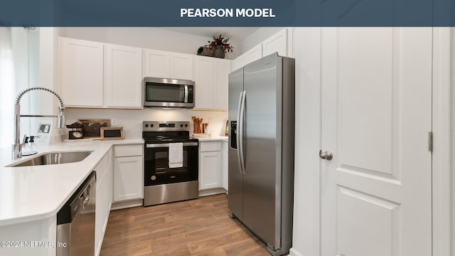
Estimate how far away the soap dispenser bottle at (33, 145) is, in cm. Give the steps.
Opposite edges: (31, 135), (34, 154)
Physical size ≈ 15.7 cm
Size in pixels = sqrt((34 - 31)^2 + (154 - 135)^2) = 19 px
Focal length ≈ 210 px
Depth = focal length * physical size / size in pixels = 210 * 15.7 / 19 = 173.5 cm
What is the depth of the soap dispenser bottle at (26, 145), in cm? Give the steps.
Opposite edges: (28, 136), (23, 156)
Physical size ≈ 16.6 cm
Size in pixels = sqrt((28 - 23)^2 + (156 - 136)^2) = 21 px
Depth = focal length * physical size / size in pixels = 210 * 16.6 / 21 = 166.0 cm
